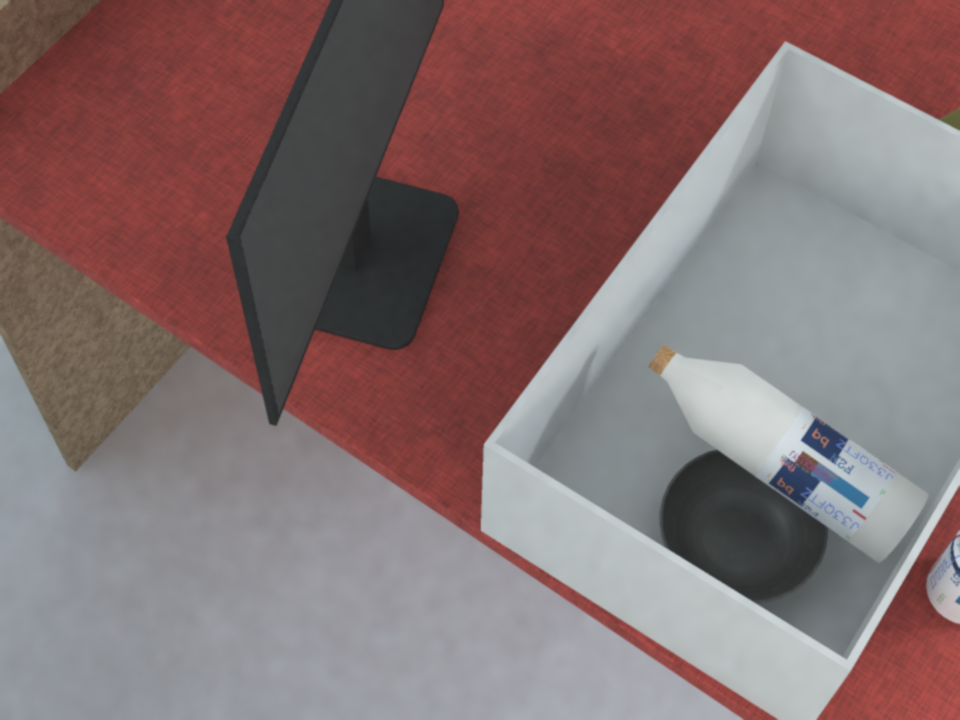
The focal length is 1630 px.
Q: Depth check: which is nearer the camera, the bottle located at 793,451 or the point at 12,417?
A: Closer: the bottle located at 793,451
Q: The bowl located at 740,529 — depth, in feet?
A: About 5.8 feet.
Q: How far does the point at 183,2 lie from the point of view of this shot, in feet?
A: It's roughly 6.9 feet from the lens.
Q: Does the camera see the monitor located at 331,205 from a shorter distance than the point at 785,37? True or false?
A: True.
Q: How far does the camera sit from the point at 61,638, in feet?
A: Around 8.7 feet.
